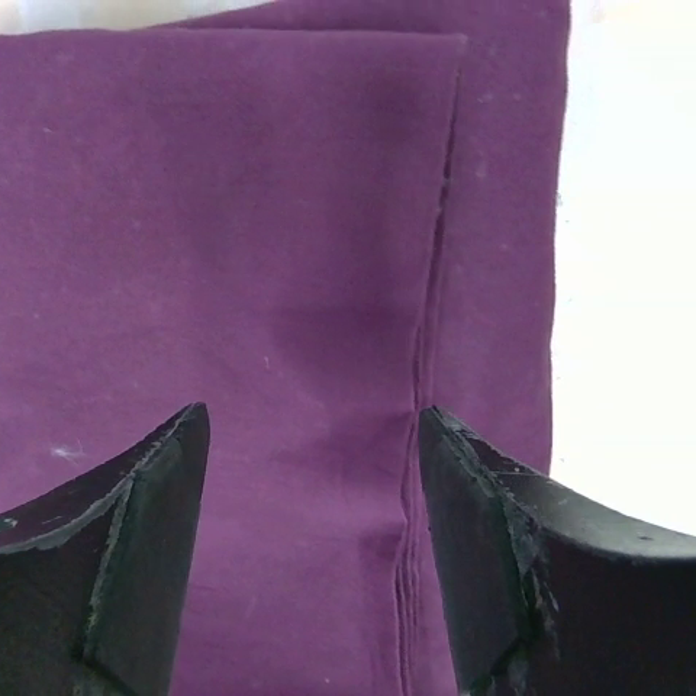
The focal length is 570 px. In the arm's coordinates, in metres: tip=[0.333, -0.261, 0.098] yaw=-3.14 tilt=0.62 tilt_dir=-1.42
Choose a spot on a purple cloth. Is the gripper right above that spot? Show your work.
Purple cloth: at (255, 224)
Spot straight below the gripper: (327, 379)
Gap right in the picture: about -0.021 m
Gap up in the picture: about 0.049 m
Picture right, in the arm's axes = (cos(yaw), sin(yaw)) = (cos(-3.14), sin(-3.14)) = (-1.000, -0.002)
Picture up, in the arm's axes = (-sin(yaw), cos(yaw)) = (0.002, -1.000)
Move = gap right * picture right + gap up * picture up = -0.021 * (-1.000, -0.002) + 0.049 * (0.002, -1.000) = (0.021, -0.049) m
Goal = tip + move = (0.333, -0.261) + (0.021, -0.049) = (0.354, -0.310) m
Distance to move = sqrt(0.021^2 + (-0.049)^2) = 0.053 m
Lined up (within 0.02 m)? 0.053 >= 0.02, so no
